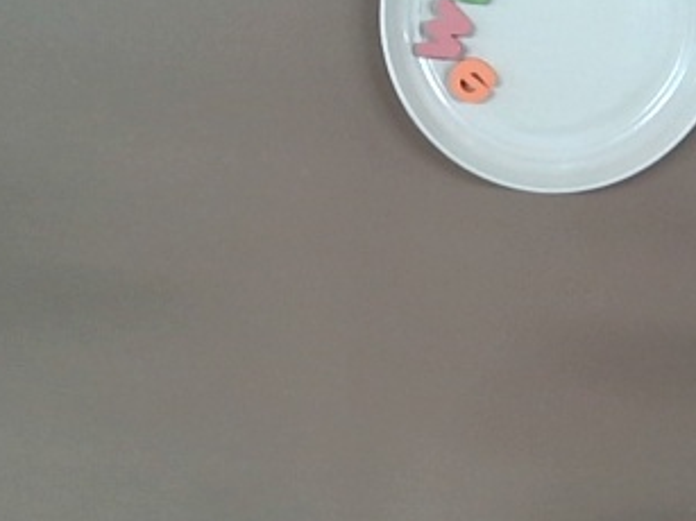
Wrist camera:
Question: Work out how far the beige plate at (x=626, y=7) is from the camera's viewpoint. Tell me briefly.
Answer: It's roughly 19.0 in from the lens.

Question: Which one is closer to the lens, the surface at (x=26, y=470) or the surface at (x=41, y=75), in this image? Tell me briefly.
Answer: The surface at (x=41, y=75), I think.

Question: Depth of the surface at (x=357, y=66) from the viewer? Tell me briefly.
Answer: Approximately 20.7 in.

Question: Distance of the surface at (x=425, y=282) from camera < 50 in?
Answer: Yes

Question: Work out whether the surface at (x=610, y=286) or the surface at (x=141, y=467) is the more distant one. Tell me briefly.
Answer: The surface at (x=141, y=467) is farther.

